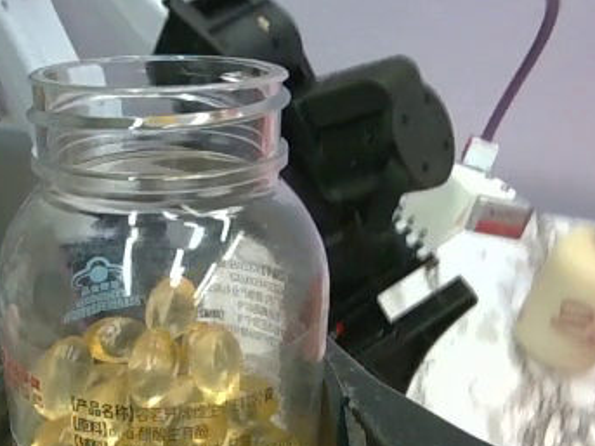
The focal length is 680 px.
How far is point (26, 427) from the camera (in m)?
0.095
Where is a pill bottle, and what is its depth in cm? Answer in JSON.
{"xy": [160, 301], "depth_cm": 8.6}
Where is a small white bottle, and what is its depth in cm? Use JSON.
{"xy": [592, 282], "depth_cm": 53.8}
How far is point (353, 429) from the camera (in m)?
0.090
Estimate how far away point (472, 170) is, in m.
0.418
